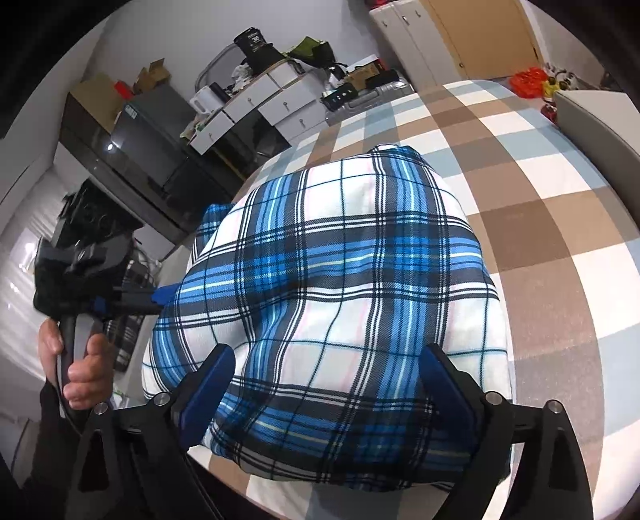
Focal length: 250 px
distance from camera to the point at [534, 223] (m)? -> ~0.146 meters
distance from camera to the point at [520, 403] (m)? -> ~0.097 meters
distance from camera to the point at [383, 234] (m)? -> ~0.139 meters
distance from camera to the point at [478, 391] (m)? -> ~0.067 meters
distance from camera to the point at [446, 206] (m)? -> ~0.133 meters
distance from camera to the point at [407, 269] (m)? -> ~0.132 meters
